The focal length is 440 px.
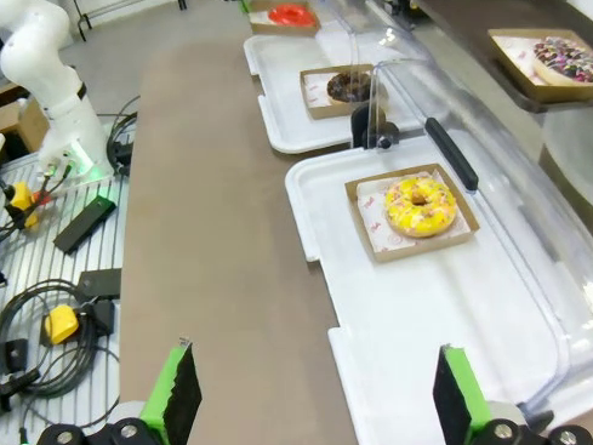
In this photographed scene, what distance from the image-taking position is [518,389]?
0.408m

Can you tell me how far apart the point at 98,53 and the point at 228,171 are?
3132 mm

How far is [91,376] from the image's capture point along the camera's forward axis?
2.119ft

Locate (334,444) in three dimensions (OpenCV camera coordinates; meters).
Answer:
(0.038, 0.225, 0.409)

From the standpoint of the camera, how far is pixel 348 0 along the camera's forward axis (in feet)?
2.198

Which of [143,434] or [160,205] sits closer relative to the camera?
[143,434]

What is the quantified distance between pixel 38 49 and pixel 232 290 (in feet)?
2.111

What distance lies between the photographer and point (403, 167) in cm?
63.0

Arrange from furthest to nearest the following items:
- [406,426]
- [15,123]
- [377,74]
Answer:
[15,123]
[377,74]
[406,426]

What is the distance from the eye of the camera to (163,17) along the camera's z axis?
341.5 centimetres

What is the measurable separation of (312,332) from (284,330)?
0.033 meters

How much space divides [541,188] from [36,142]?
2722 millimetres

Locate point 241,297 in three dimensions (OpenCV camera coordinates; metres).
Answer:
(-0.068, 0.093, 0.541)

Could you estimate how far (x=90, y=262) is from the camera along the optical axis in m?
0.802

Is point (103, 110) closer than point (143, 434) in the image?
No

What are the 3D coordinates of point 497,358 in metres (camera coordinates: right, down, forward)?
(0.222, 0.148, 0.435)

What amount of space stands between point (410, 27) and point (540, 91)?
9.294 ft

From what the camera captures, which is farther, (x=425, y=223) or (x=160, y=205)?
(x=160, y=205)

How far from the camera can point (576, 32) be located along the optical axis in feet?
1.658

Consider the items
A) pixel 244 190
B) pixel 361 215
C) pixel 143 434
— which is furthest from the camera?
pixel 244 190

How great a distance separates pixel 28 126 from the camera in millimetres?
2249

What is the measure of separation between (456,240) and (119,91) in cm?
263.3

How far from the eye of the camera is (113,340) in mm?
683
